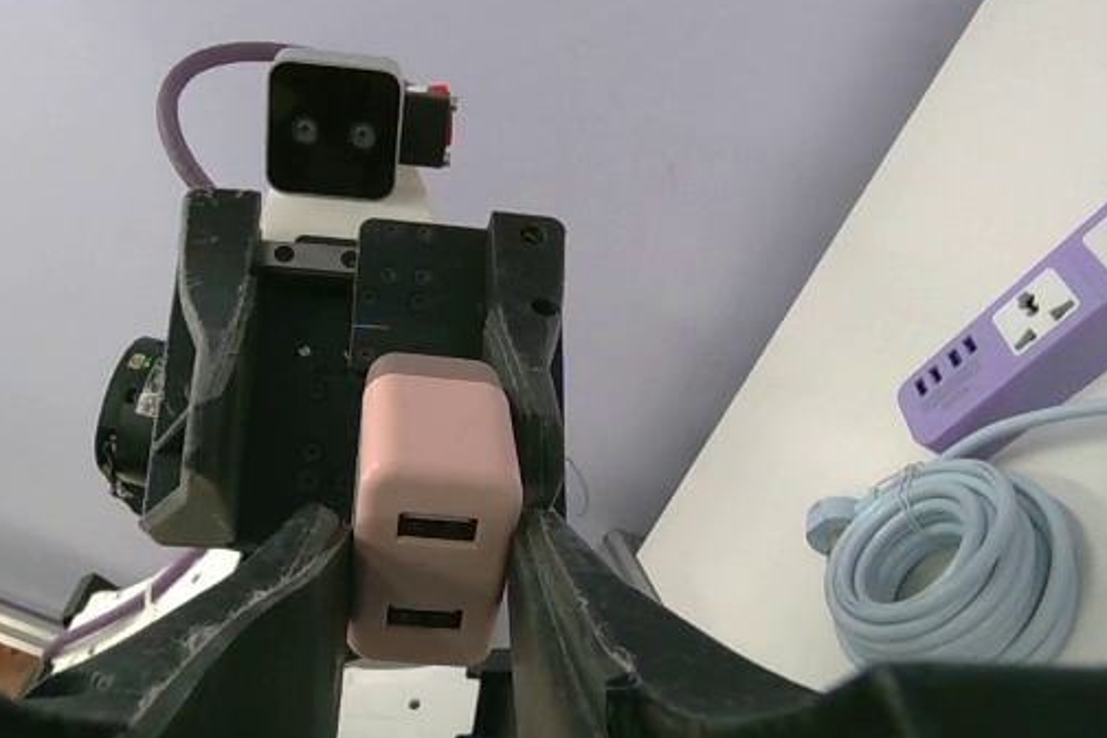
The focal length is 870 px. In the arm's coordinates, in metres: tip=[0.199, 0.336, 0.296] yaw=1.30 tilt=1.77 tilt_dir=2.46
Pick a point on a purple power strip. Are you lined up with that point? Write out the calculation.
Purple power strip: at (1077, 315)
Going straight down, the gripper lands: right of the picture
Error right in the picture ≈ 0.099 m, ignoring height (the point only appears left of the landing spot because of the viewpoint)
Error up in the picture ≈ 0.225 m
Picture right, in the arm's axes = (cos(yaw), sin(yaw)) = (cos(1.30), sin(1.30)) = (0.267, 0.964)
Picture up, in the arm's axes = (-sin(yaw), cos(yaw)) = (-0.964, 0.267)
Move = error right × picture right + error up × picture up = 0.099 × (0.267, 0.964) + 0.225 × (-0.964, 0.267) = (-0.190, 0.156) m
New position = tip + move = (0.199, 0.336) + (-0.190, 0.156) = (0.009, 0.492) m
Distance to move = √((-0.190)² + 0.156²) = 0.246 m
Lined up (within 0.02 m)? 0.246 ≥ 0.02, so no
